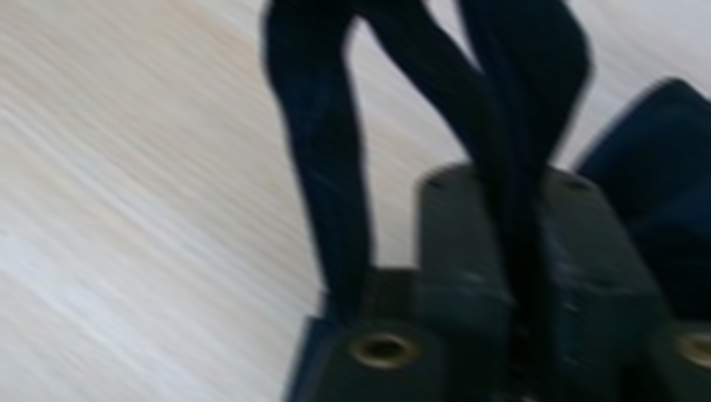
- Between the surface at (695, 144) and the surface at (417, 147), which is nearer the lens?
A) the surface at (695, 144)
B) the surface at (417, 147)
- A)
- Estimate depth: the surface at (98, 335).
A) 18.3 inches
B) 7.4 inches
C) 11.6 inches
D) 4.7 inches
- B)
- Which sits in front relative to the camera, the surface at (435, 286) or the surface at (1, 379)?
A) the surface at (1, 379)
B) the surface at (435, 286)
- B)
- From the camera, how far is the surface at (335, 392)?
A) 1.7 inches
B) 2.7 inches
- B)
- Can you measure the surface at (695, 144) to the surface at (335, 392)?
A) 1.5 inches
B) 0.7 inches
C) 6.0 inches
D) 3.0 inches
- D)
